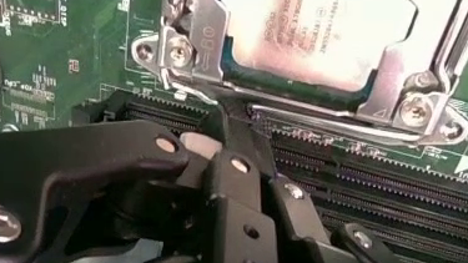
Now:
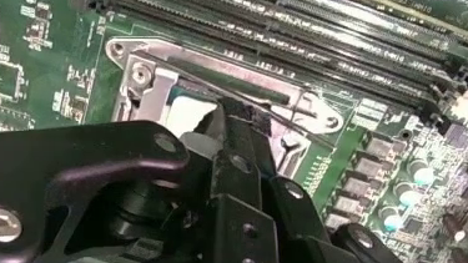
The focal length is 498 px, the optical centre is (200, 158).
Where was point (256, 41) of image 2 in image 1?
out of view
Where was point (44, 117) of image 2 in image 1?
out of view
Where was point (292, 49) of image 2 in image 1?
out of view
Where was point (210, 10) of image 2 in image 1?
out of view
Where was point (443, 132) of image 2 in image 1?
out of view
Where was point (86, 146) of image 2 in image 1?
on the gripper
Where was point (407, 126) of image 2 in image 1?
out of view
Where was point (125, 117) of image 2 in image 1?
out of view
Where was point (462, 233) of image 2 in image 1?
out of view
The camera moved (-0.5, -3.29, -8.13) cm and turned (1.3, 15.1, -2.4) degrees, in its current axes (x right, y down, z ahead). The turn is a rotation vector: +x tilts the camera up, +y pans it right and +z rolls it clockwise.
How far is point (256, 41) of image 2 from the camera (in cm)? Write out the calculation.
In image 1: out of view, so can't triangulate
Depth: about 19.3 cm
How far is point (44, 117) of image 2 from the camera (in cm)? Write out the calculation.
In image 1: out of view, so can't triangulate
Depth: about 22.0 cm
